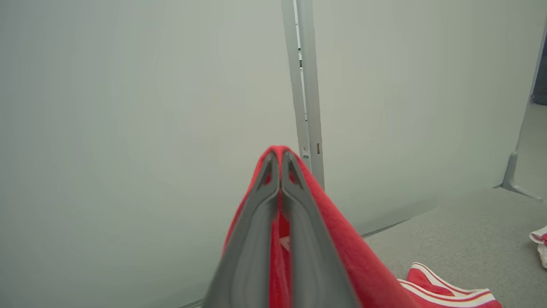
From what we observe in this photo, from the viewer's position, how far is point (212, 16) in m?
0.460

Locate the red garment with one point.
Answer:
[342, 244]

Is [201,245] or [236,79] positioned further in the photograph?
[201,245]

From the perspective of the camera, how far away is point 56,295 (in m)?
0.525

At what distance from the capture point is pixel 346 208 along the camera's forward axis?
0.744 m

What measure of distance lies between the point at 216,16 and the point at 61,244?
0.675 m

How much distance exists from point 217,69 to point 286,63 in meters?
0.176

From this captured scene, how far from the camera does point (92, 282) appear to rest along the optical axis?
1.791 feet

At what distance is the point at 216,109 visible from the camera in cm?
52.0

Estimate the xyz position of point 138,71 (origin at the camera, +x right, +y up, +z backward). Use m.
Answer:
(-0.294, 0.166, -0.448)

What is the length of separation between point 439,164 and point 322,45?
697mm

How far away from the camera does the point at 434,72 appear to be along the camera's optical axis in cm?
69.2

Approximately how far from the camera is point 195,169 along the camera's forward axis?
546mm

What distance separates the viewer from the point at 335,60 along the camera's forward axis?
57.8 cm

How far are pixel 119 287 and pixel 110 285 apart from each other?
0.082 feet

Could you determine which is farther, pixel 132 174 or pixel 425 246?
pixel 132 174

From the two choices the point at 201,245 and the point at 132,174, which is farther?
the point at 201,245

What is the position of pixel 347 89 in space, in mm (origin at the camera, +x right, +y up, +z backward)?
(220, 172, -615)
